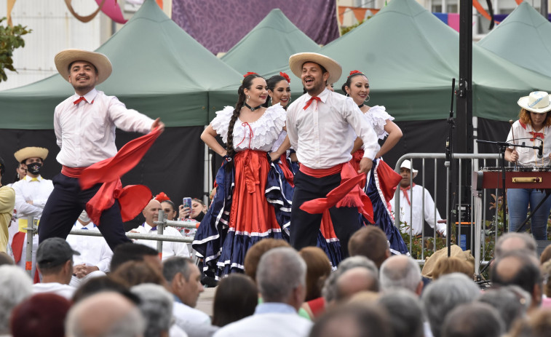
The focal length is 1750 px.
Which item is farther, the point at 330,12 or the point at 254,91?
the point at 330,12

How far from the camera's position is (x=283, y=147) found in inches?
667

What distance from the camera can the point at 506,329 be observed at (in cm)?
721

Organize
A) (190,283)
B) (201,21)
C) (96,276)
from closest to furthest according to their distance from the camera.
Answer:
(96,276) < (190,283) < (201,21)

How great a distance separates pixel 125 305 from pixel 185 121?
20.6 metres

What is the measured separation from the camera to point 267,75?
26.7 m

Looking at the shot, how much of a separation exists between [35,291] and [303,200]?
5.26 meters

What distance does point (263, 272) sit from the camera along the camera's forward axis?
8.08 meters

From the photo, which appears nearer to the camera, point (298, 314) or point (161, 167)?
point (298, 314)

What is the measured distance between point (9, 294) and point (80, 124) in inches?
286

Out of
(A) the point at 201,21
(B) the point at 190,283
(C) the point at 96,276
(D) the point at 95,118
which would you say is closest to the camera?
(C) the point at 96,276

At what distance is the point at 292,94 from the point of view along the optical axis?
25.3 metres

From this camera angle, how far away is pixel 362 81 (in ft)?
59.7

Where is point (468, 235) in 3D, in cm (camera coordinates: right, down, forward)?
(192, 67, 1744)

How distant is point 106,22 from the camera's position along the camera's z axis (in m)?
51.6

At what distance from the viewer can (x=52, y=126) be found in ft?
86.2

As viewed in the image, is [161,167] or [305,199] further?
[161,167]

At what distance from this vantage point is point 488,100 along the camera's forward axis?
25062 mm

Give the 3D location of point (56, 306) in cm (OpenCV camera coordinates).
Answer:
(-83, 52, 662)

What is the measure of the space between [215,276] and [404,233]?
10.2ft

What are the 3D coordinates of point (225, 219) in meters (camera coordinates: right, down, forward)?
(-0.49, 0.50, 17.05)

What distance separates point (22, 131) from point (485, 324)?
21055mm

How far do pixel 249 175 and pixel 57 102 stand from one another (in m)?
10.1
